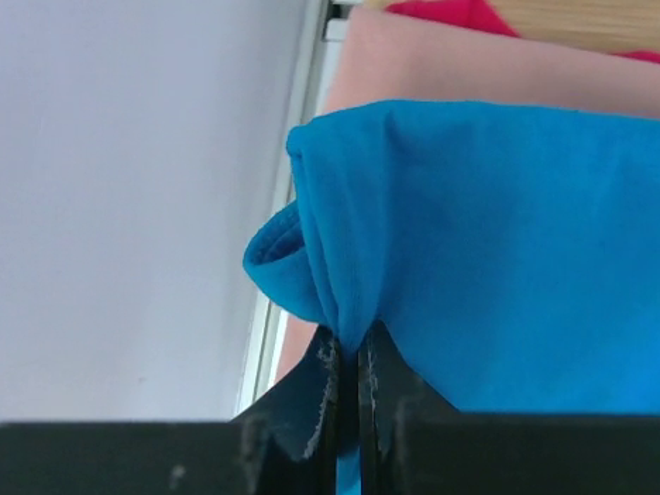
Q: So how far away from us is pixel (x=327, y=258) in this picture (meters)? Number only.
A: 0.138
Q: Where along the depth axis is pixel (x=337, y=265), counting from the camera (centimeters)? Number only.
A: 13.8
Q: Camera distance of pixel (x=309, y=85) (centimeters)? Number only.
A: 31.1
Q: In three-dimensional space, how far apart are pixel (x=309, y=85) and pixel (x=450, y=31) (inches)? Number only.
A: 4.8
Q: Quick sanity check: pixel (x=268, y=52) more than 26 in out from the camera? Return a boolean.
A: false
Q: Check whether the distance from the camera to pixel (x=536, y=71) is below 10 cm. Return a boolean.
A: false
